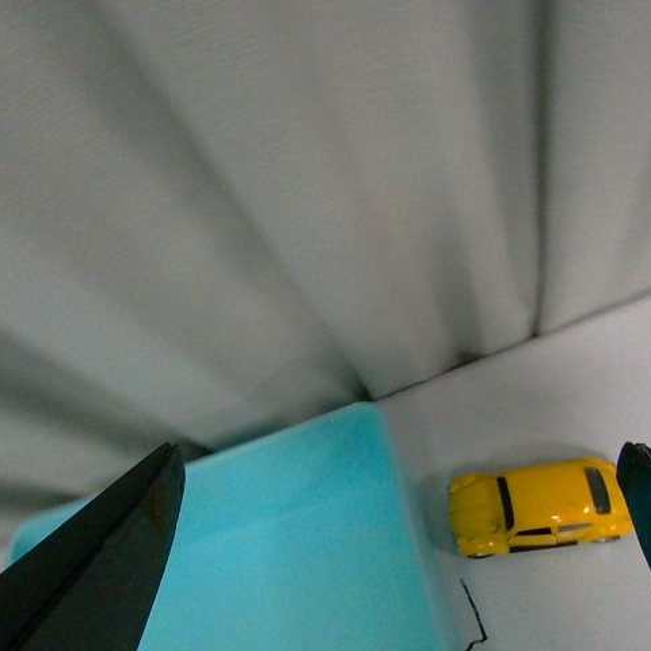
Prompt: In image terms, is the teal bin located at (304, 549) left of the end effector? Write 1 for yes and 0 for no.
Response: 1

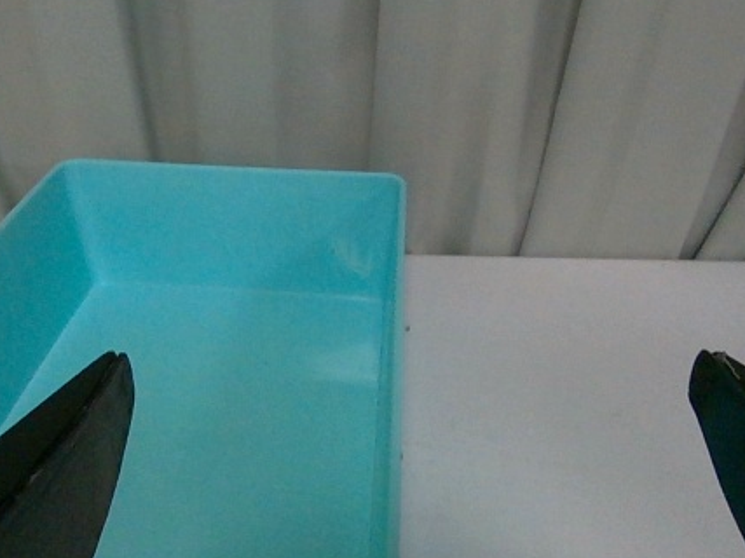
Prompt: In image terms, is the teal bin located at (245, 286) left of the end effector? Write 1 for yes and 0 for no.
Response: 1

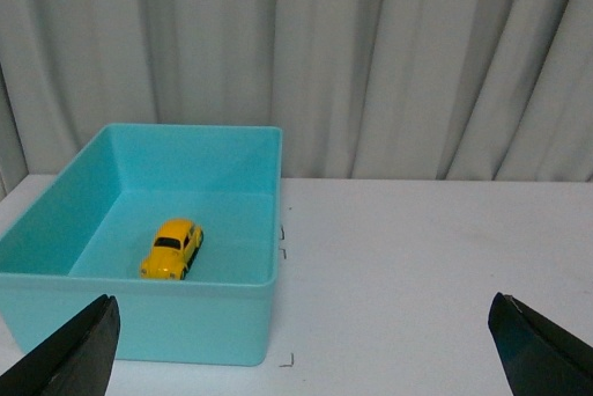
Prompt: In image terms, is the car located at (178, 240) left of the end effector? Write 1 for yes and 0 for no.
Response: 1

